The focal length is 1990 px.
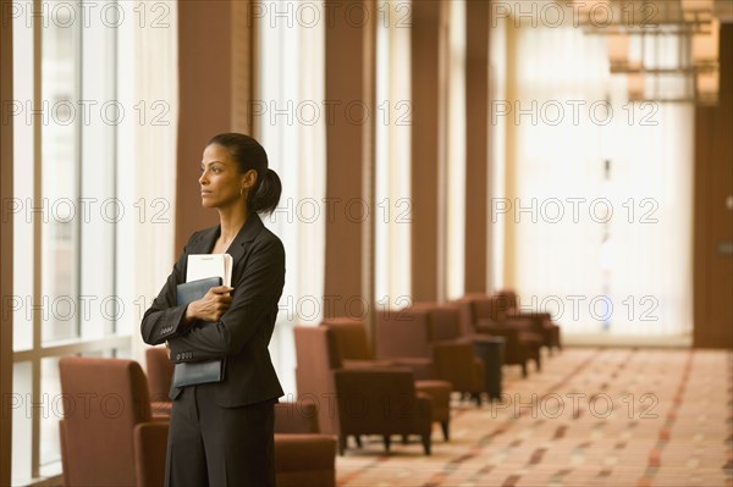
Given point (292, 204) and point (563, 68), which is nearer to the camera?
point (292, 204)

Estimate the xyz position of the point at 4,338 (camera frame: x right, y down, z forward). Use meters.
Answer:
(-1.75, 0.46, 9.61)

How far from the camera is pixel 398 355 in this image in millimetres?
18974

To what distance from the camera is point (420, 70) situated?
77.7ft

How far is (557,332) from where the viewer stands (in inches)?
1158

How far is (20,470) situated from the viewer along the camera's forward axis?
451 inches

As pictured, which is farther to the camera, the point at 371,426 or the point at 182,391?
the point at 371,426

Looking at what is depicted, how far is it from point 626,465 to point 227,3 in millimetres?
4349

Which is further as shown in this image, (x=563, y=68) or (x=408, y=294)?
(x=563, y=68)

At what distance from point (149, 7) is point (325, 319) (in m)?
5.10

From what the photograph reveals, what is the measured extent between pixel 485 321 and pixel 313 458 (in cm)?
1541

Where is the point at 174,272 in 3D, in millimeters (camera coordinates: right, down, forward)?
(-576, 88, 5948)

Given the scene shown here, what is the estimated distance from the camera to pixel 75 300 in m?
12.9

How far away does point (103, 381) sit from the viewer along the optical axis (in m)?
9.23

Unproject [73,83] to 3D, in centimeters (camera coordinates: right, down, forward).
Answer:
(-187, -102, 1272)

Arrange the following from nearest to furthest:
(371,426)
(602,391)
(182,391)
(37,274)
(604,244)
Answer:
(182,391), (37,274), (371,426), (602,391), (604,244)

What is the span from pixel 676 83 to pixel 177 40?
46.8ft

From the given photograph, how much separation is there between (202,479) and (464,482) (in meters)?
7.40

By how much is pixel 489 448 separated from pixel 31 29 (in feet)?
18.4

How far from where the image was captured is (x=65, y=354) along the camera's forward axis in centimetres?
1226

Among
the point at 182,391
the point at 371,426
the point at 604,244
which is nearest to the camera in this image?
the point at 182,391

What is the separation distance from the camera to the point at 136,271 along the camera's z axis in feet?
40.3

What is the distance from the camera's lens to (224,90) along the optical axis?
12467 mm
